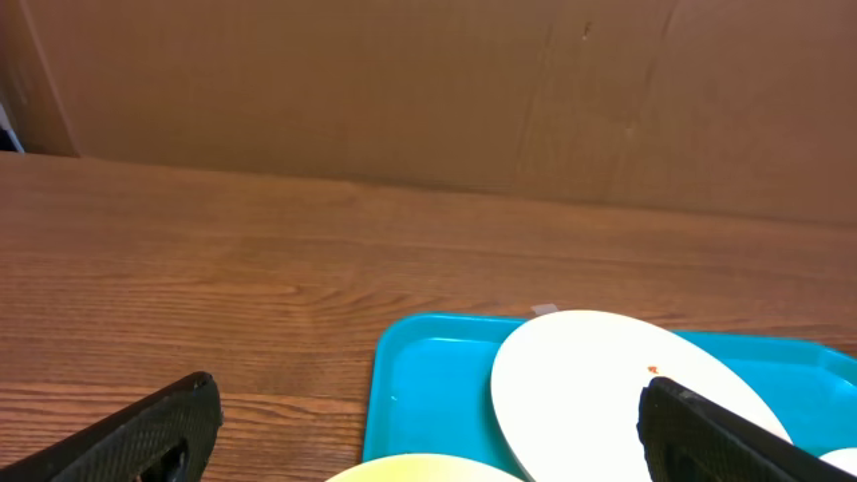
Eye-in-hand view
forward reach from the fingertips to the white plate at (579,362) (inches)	7.4
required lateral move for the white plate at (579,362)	right
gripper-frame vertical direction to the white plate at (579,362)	down
